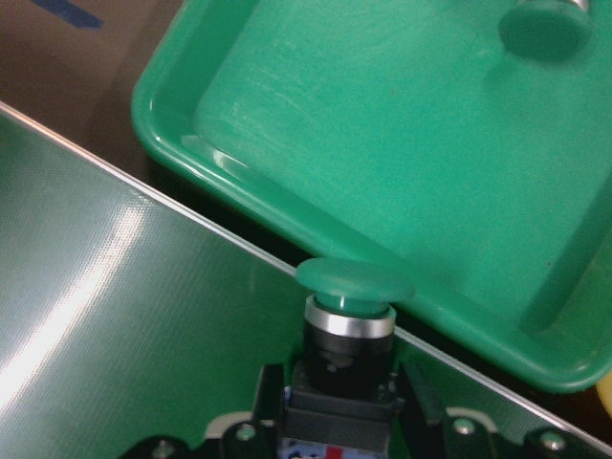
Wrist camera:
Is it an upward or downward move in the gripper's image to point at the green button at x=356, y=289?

up

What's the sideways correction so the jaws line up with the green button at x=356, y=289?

0.1 inches to the right

